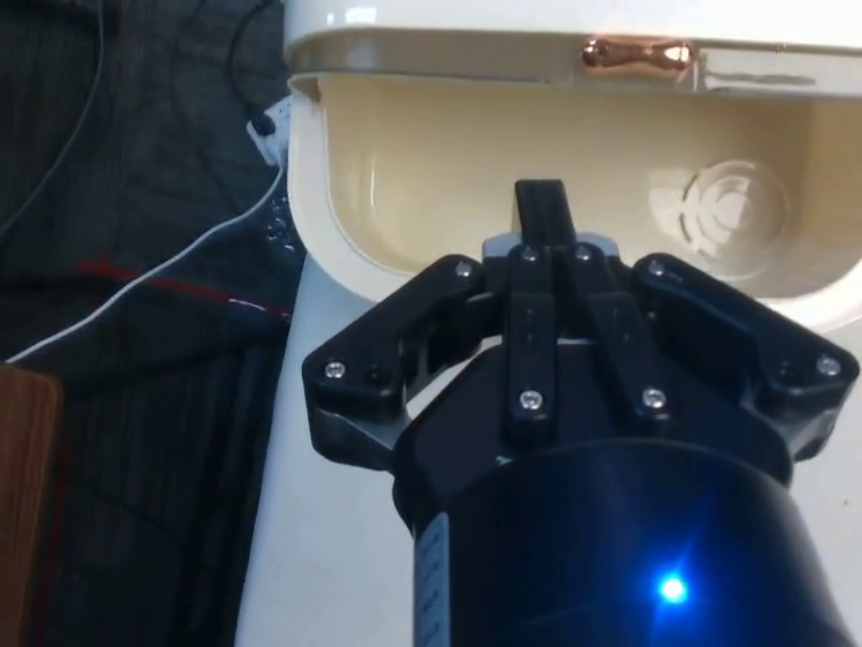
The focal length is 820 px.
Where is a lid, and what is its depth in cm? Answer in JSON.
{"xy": [737, 185], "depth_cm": 57.3}
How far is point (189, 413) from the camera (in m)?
1.48
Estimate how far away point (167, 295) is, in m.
1.47
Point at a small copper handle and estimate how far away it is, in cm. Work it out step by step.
Pixel: (606, 54)
Opposite edges: (582, 53), (694, 61)
Span in the image = √((694 − 582)² + (61 − 53)²) = 112 px
Physical span ≈ 4.3 cm
Distance = focal length × physical span ÷ span in the image = 820 × 4.3 ÷ 112 = 31.5 cm
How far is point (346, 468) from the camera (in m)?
0.63
